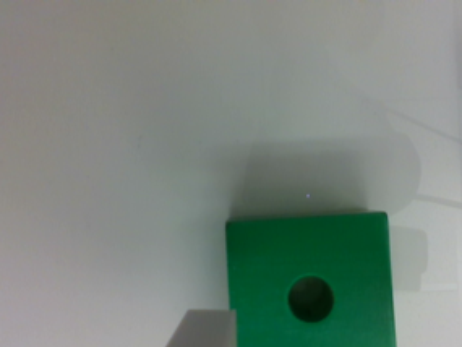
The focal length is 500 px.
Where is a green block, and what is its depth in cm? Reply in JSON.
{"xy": [310, 287], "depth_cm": 19.9}
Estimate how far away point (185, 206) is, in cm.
21.0
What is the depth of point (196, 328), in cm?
12.4
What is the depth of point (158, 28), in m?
0.209
